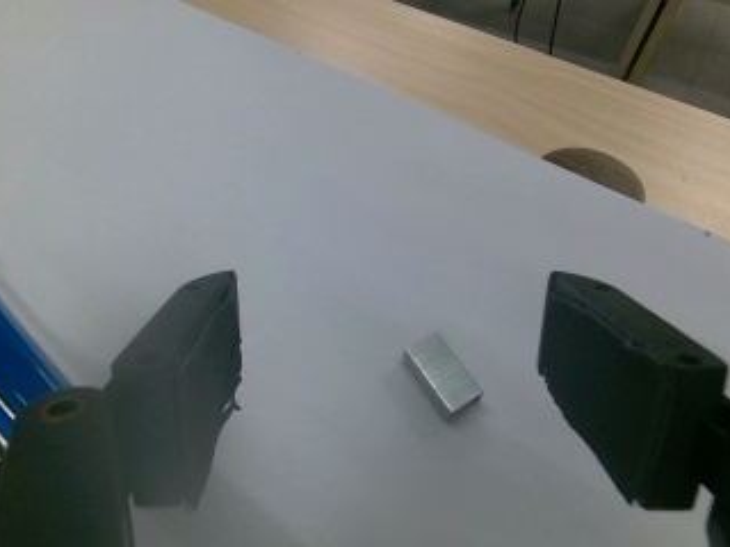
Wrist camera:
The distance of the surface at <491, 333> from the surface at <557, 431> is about 3.5 centimeters.
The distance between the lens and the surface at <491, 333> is 16.5 centimeters.
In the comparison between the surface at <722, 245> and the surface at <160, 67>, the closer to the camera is the surface at <722, 245>.
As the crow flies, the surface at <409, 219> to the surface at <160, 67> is 15.8 centimeters.
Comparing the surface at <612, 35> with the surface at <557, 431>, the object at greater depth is the surface at <612, 35>.
